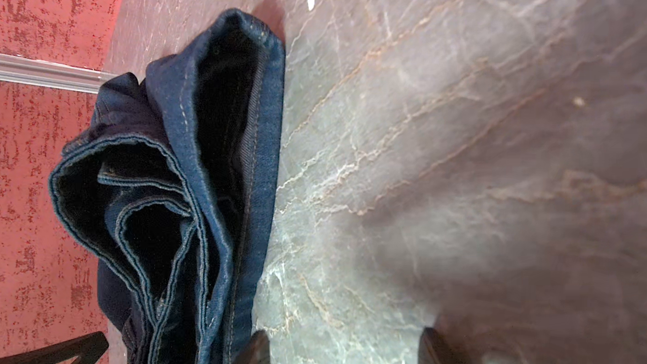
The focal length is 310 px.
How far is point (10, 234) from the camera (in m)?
0.553
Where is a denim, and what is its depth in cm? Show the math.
Position in the image: (164, 180)
Endpoints: (53, 204), (270, 228)
Size in pixels = sqrt((270 - 53)^2 + (228 - 204)^2) = 218 px
Real size ≈ 11.9 cm
Distance = focal length * real size / size in pixels = 310 * 11.9 / 218 = 16.9 cm
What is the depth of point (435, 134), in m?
0.096
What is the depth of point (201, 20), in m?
0.236
